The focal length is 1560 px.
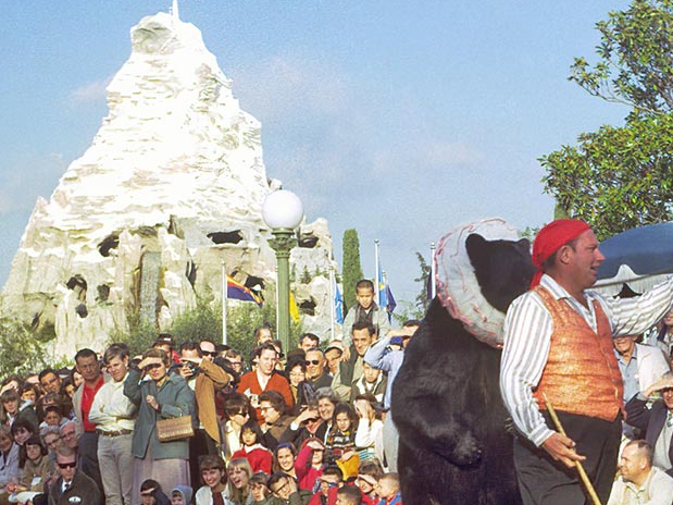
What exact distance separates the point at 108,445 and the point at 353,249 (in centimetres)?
4653

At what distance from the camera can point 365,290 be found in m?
14.5

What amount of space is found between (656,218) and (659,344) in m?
16.1

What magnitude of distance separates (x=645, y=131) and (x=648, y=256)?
13.3 metres

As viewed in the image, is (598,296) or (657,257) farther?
(657,257)

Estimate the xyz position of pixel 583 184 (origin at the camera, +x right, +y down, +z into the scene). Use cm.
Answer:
(458, -126, 2924)

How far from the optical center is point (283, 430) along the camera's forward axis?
44.7 feet

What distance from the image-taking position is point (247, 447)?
13205 mm

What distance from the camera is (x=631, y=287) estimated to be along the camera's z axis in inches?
595

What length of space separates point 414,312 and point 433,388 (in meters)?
36.4

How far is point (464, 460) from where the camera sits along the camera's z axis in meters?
7.67

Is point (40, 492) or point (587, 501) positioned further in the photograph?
point (40, 492)

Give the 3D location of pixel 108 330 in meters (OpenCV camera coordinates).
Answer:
(-11.64, 3.96, 79.40)

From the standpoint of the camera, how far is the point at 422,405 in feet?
25.3

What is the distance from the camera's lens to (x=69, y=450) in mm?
14241

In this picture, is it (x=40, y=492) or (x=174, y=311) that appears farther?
(x=174, y=311)

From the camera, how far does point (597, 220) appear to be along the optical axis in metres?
28.7

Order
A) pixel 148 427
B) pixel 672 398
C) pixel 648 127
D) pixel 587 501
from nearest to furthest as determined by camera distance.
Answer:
pixel 587 501
pixel 672 398
pixel 148 427
pixel 648 127

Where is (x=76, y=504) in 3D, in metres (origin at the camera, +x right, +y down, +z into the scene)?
(-2.30, 2.23, 13.72)

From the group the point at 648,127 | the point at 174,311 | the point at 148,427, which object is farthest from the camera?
the point at 174,311

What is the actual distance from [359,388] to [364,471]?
7.85ft

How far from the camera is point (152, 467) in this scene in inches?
537

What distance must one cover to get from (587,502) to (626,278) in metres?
7.79
